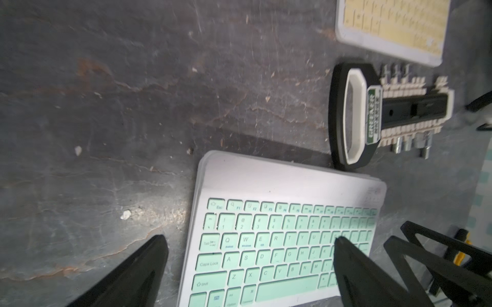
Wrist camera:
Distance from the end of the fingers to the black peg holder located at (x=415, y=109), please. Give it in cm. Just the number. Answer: 34.0
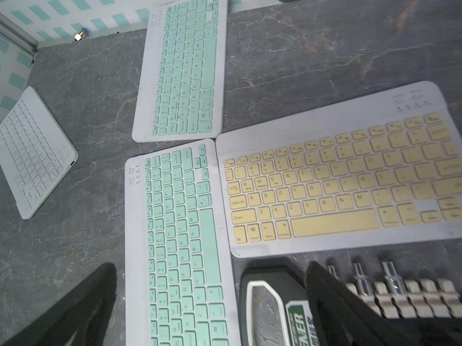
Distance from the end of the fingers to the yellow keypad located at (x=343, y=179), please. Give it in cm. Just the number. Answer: 19.6
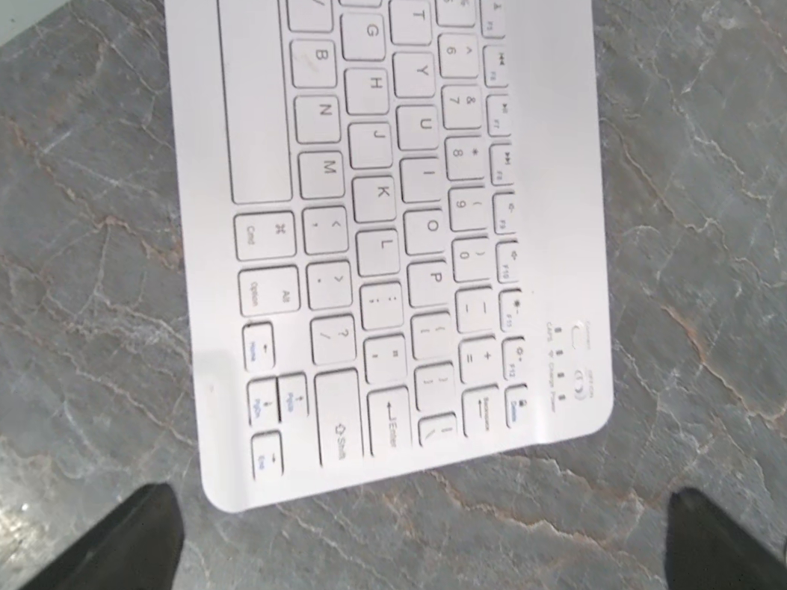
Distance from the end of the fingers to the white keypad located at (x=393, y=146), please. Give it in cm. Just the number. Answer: 11.1
